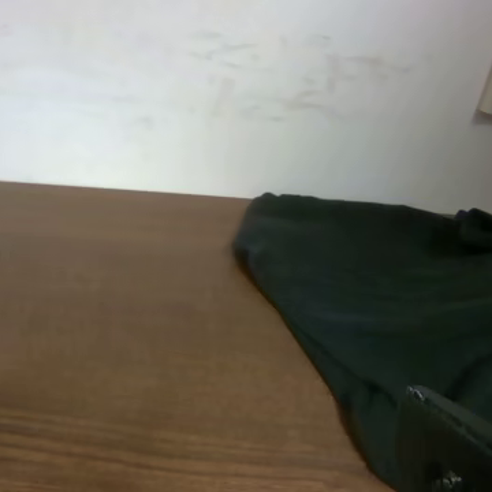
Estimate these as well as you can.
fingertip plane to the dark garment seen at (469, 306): 26 centimetres
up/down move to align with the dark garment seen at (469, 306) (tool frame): down 14 centimetres
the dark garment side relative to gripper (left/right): right
